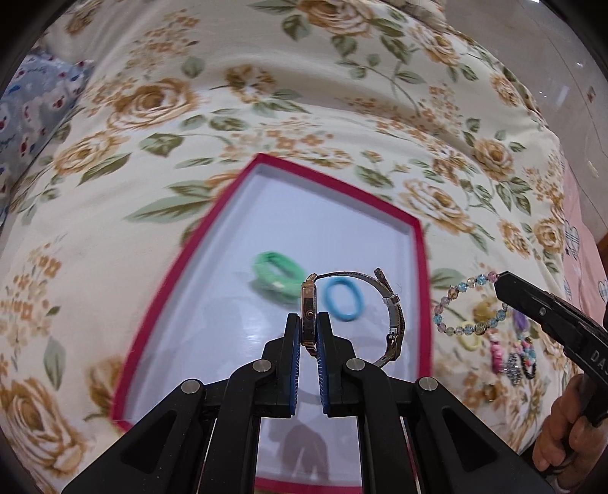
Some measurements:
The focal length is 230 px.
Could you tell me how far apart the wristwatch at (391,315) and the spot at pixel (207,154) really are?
About 304 mm.
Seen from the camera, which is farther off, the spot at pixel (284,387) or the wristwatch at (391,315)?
The wristwatch at (391,315).
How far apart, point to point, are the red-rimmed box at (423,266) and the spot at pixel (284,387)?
About 208 mm.
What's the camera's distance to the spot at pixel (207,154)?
About 283 mm.
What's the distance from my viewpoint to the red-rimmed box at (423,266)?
About 229 mm.
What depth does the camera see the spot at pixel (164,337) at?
About 144 mm.
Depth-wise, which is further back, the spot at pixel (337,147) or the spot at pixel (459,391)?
The spot at pixel (337,147).
